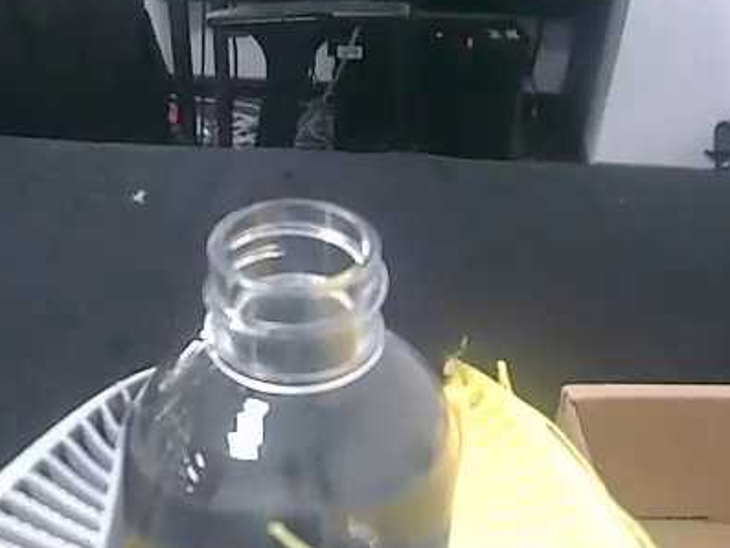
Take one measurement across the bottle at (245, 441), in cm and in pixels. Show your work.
True size ≈ 4.1 cm
Edges: (129, 441), (455, 441)
Size in pixels = 455 - 129 = 326 px
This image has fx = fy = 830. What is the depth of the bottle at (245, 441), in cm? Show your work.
Distance = focal length * true size / size in pixels = 830 * 4.1 / 326 = 10.4 cm
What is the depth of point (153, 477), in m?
0.099
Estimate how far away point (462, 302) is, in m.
0.367
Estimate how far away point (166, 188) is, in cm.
43.2
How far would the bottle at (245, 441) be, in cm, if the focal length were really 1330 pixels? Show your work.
Distance = focal length * true size / size in pixels = 1330 * 4.1 / 326 = 16.7 cm
